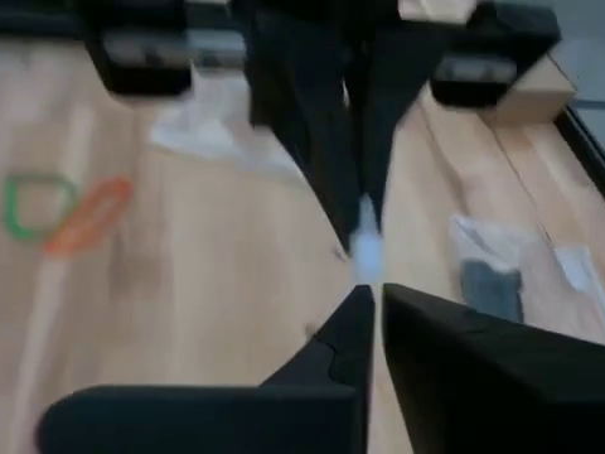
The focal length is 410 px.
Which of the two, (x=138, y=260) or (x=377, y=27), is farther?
(x=138, y=260)

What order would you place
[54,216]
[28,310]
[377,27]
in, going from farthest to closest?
[54,216] → [28,310] → [377,27]

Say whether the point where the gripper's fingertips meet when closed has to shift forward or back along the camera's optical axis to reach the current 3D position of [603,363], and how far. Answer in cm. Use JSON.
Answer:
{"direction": "back", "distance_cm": 5.9}

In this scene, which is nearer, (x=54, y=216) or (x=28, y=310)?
(x=28, y=310)

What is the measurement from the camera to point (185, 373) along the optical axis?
27.5cm

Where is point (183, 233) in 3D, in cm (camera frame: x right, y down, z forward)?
(-9.4, 0.6, 33.3)

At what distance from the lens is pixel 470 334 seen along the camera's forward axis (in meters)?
0.064

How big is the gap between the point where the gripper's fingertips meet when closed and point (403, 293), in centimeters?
1.3

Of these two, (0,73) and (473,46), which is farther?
(0,73)

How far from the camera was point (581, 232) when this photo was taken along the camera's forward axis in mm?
395

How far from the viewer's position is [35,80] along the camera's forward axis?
0.404m

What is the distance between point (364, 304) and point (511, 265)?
0.324 metres

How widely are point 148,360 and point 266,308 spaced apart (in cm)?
8.5

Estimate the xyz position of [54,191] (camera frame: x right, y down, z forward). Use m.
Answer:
(-0.195, -0.028, 0.338)

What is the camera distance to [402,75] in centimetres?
14.7

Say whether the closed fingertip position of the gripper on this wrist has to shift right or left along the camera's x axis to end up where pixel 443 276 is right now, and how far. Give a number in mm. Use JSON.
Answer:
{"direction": "right", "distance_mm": 101}

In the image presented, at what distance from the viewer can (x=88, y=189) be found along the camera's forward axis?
1.126 feet

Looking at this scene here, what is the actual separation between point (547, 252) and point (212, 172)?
0.325 m

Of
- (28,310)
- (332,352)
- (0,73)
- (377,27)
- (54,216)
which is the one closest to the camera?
(332,352)

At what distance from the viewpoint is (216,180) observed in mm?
366

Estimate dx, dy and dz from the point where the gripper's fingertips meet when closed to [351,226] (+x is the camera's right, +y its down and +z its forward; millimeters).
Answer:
(-3, -19, 30)

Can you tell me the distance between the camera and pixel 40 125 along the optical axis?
1.226ft

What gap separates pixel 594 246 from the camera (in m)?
0.387

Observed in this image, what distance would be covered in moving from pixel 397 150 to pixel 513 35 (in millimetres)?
267

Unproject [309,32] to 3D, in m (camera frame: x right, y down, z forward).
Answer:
(0.003, -0.066, 0.139)

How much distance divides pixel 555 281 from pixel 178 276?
1.078ft

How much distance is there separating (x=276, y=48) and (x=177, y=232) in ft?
0.733
